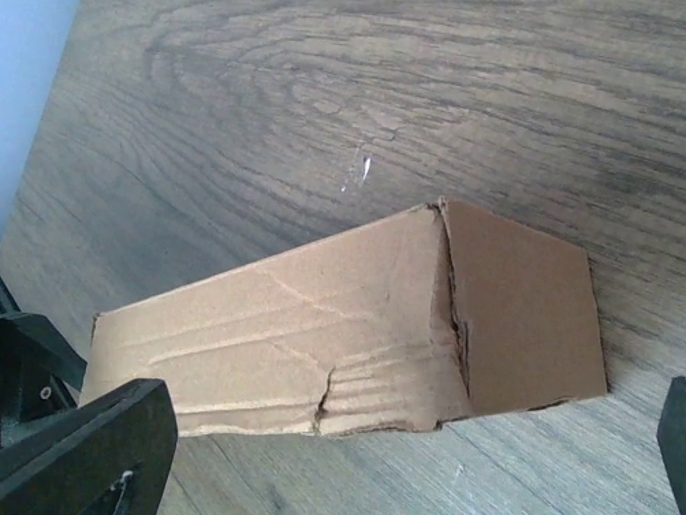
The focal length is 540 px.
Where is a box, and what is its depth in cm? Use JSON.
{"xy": [357, 328], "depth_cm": 12.9}
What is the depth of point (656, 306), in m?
0.176
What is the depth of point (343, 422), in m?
0.122
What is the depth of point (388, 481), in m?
0.229
